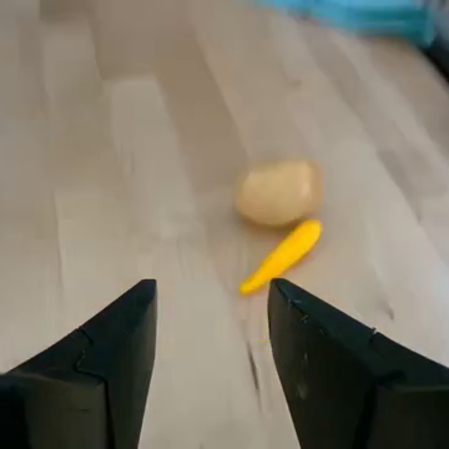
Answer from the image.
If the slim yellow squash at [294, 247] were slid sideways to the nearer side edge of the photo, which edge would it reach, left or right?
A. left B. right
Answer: B
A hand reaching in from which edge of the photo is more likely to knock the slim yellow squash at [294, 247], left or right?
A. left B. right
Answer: B
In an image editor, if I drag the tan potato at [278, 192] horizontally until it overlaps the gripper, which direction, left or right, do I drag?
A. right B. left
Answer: B
